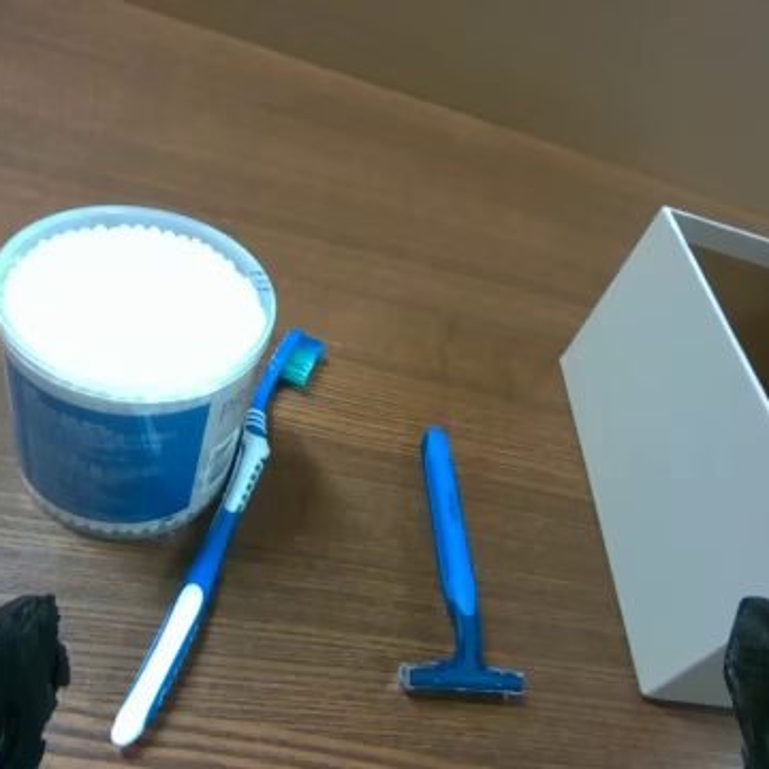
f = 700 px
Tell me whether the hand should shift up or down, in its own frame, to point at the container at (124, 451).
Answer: down
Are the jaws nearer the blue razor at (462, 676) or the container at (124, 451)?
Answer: the container
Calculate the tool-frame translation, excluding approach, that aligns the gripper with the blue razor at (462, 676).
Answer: right by 2.2 cm; down by 11.8 cm
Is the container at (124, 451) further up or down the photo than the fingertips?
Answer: up
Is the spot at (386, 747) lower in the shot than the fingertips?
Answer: yes
